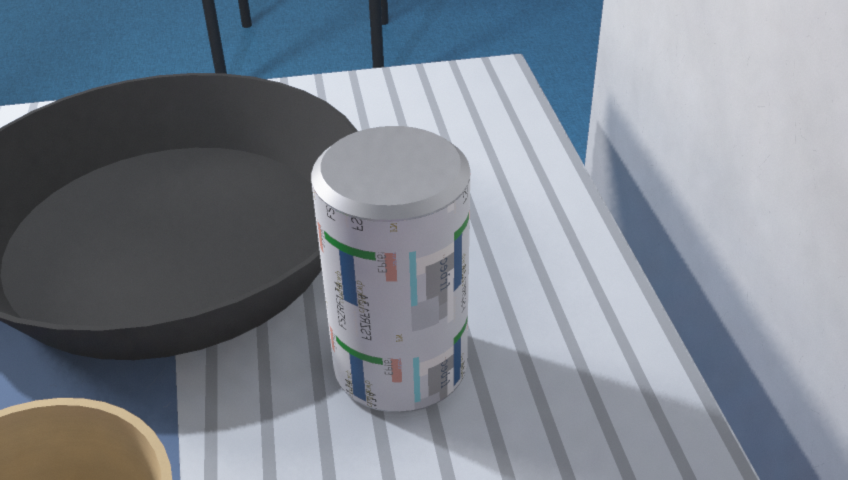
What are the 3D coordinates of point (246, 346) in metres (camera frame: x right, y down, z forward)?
(-0.091, 0.055, 0.461)

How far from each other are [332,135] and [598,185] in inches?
11.72

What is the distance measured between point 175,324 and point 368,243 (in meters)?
0.117

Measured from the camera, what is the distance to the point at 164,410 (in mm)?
429

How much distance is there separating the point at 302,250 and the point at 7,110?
28.6 cm

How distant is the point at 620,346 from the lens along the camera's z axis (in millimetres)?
456

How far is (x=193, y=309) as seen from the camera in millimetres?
477

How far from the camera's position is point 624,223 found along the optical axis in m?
0.716

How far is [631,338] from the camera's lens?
1.511 ft

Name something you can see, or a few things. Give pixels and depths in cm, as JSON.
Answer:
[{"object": "pan", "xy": [160, 212], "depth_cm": 54.4}]

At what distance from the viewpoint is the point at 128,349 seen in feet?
1.435

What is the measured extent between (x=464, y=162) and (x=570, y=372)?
0.132 m

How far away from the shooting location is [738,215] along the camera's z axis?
20.66 inches

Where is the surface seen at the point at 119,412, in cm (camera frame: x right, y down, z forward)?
(-9.8, 5.5, 28.9)

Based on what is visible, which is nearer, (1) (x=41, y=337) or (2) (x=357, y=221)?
(2) (x=357, y=221)

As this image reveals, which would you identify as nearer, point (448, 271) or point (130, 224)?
point (448, 271)

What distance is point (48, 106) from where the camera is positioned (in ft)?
1.849

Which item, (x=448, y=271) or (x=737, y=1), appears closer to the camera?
(x=448, y=271)
